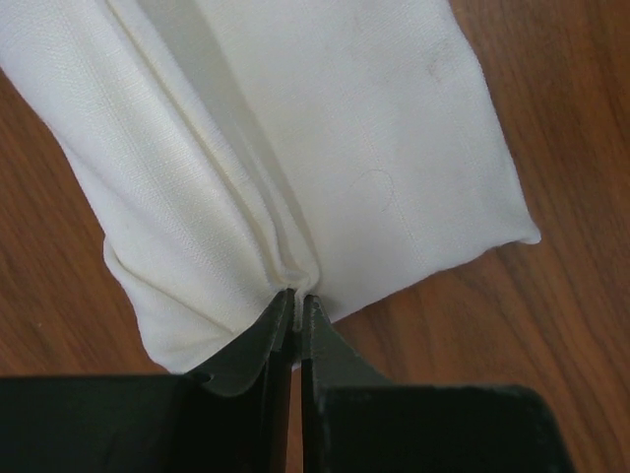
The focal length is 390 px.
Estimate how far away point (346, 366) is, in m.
0.081
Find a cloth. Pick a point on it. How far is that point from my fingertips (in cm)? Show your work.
Where the fingertips would meet: at (300, 303), depth ≈ 14.8 cm
Cloth: at (266, 147), depth ≈ 14.7 cm
Ahead = object depth - fingertip depth = 14.7 - 14.8 = -0.1 cm
Right of the fingertips ≈ -1.3 cm
Down from the fingertips ≈ -6.0 cm
Straight-line distance = sqrt(ahead^2 + right^2 + down^2) = sqrt((-0.1)^2 + (-1.3)^2 + (-6.0)^2) = 6.1 cm
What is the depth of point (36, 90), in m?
0.136
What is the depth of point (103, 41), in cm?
13.2
